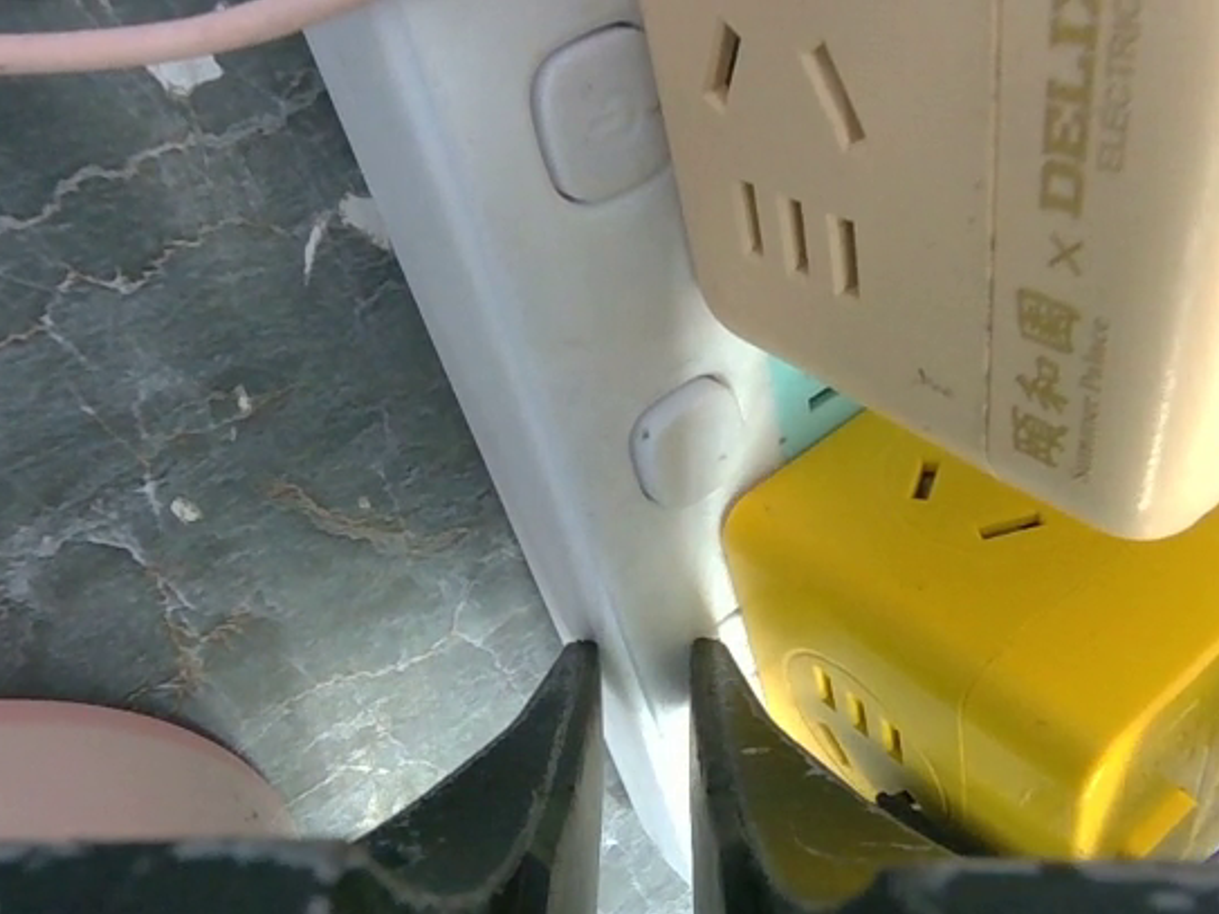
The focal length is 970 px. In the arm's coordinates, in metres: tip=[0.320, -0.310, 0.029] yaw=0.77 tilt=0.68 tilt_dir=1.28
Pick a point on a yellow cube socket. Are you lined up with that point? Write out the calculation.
Yellow cube socket: at (1053, 677)
Where the gripper would land if it went straight down: (563, 588)
Gap right in the image ≈ 0.013 m
Gap up in the image ≈ 0.029 m, after correcting for the viewing angle (in raw pixels, the point is below the landing spot)
Image right, in the arm's axes = (cos(yaw), sin(yaw)) = (cos(0.77), sin(0.77)) = (0.718, 0.696)
Image up, in the arm's axes = (-sin(yaw), cos(yaw)) = (-0.696, 0.718)
Move = gap right * image right + gap up * image up = 0.013 * (0.718, 0.696) + 0.029 * (-0.696, 0.718) = (-0.011, 0.030) m
Goal = tip + move = (0.320, -0.310) + (-0.011, 0.030) = (0.309, -0.280) m
Length of the move = sqrt((-0.011)^2 + 0.030^2) = 0.032 m
Lined up (within 0.02 m)? 0.032 >= 0.02, so no
